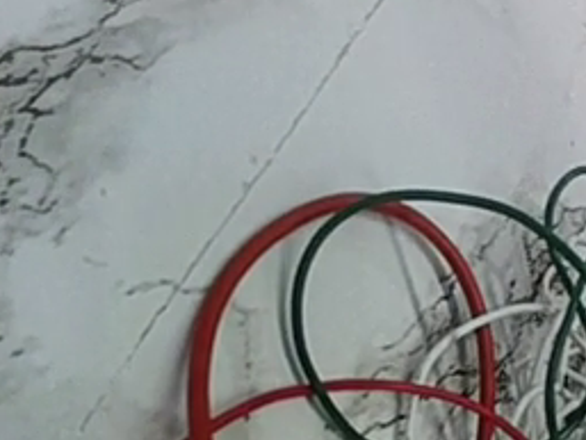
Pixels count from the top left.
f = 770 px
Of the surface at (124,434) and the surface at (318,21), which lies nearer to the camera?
The surface at (124,434)
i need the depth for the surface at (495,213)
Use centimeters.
Approximately 17.2 centimetres
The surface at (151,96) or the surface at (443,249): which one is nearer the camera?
The surface at (151,96)
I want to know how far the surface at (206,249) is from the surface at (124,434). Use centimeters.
Approximately 3.1 centimetres
